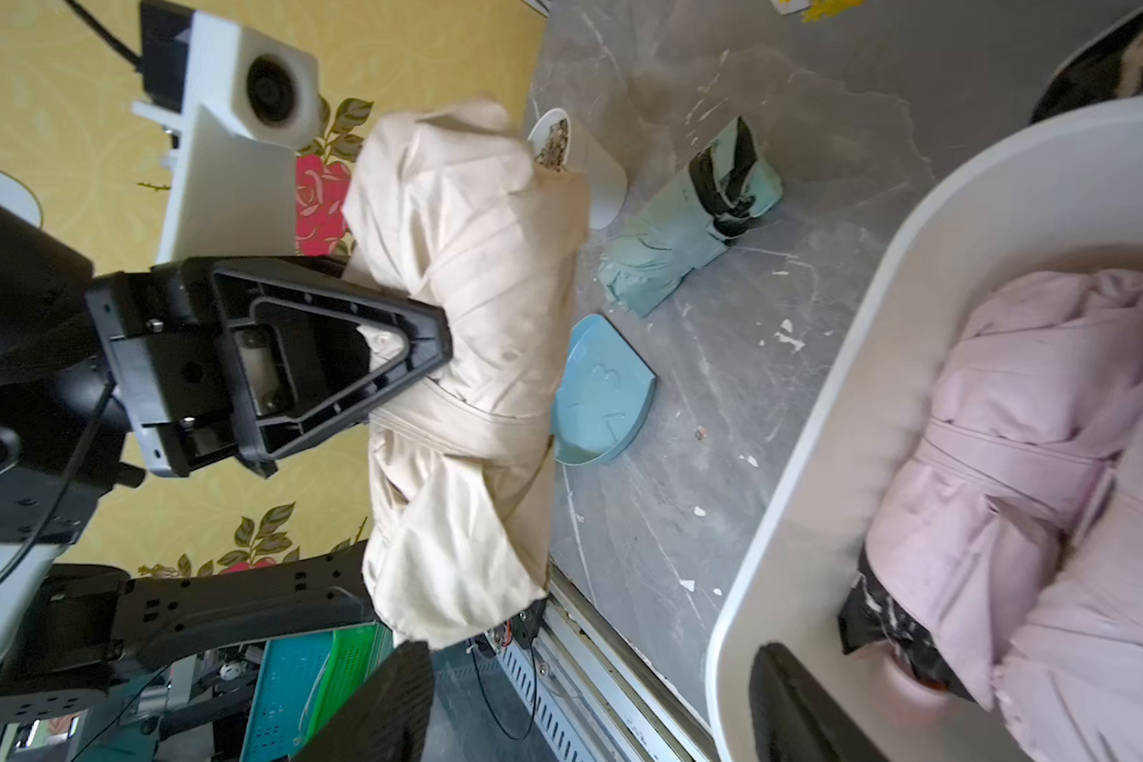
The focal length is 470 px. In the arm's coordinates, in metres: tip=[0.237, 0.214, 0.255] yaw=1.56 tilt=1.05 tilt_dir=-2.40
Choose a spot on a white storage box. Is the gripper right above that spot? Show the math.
White storage box: pixel (1103, 187)
Where the gripper would land: (583, 668)
Gap right in the picture ≈ 0.085 m
Gap up in the picture ≈ 0.123 m
Picture right, in the arm's axes = (cos(yaw), sin(yaw)) = (cos(1.56), sin(1.56)) = (0.011, 1.000)
Picture up, in the arm's axes = (-sin(yaw), cos(yaw)) = (-1.000, 0.011)
Move = gap right × picture right + gap up × picture up = 0.085 × (0.011, 1.000) + 0.123 × (-1.000, 0.011) = (-0.122, 0.086) m
New position = tip + move = (0.237, 0.214) + (-0.122, 0.086) = (0.115, 0.300) m
Length of the move = √((-0.122)² + 0.086²) = 0.149 m
Lined up (within 0.02 m)? 0.149 ≥ 0.02, so no
